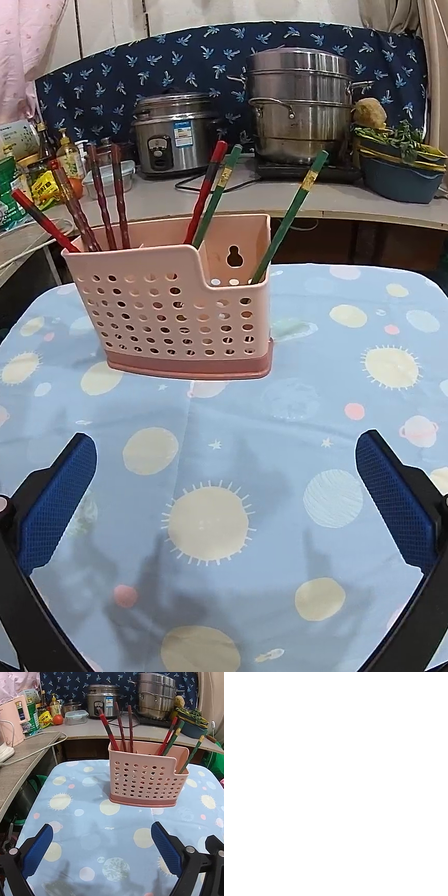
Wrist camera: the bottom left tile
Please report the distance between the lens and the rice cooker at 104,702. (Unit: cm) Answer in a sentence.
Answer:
The depth of the rice cooker at 104,702 is 72.4cm.
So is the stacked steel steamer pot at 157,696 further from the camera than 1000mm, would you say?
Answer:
no
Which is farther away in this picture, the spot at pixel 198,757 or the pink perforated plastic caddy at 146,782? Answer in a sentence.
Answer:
Of the spot at pixel 198,757 and the pink perforated plastic caddy at 146,782, the camera is farther from the spot at pixel 198,757.
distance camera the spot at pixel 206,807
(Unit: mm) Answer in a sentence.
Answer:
The estimated depth of the spot at pixel 206,807 from the camera is 310mm.
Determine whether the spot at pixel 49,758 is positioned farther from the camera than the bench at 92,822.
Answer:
yes
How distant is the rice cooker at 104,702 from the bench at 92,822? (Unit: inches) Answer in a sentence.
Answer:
distance from the bench at 92,822 to the rice cooker at 104,702 is roughly 30.0in
